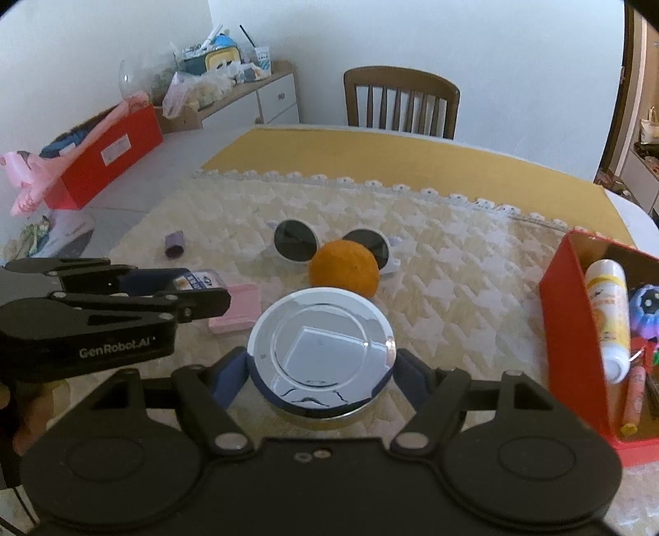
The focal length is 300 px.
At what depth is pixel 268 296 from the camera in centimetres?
25.7

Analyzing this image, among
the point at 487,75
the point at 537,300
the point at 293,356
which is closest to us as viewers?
the point at 293,356

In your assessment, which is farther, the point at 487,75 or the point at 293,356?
the point at 487,75

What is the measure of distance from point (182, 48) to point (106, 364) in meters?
1.20

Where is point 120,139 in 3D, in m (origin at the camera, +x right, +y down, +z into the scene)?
(-0.422, -0.298, 0.490)

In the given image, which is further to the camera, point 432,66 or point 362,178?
point 432,66

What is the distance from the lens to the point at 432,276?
25.4 centimetres

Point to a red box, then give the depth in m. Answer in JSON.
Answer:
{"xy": [571, 329], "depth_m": 0.160}

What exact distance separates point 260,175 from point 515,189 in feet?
1.15

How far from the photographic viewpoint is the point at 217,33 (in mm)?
819

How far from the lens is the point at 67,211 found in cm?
46.1

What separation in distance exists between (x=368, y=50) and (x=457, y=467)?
119.2cm

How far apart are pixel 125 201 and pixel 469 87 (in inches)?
43.05

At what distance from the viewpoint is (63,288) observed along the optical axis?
13.0 centimetres

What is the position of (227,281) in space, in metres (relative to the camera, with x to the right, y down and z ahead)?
(-0.087, 0.000, 0.273)

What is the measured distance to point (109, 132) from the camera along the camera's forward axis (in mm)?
455

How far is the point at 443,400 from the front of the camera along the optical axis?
7.2 centimetres

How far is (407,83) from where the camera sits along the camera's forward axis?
843mm
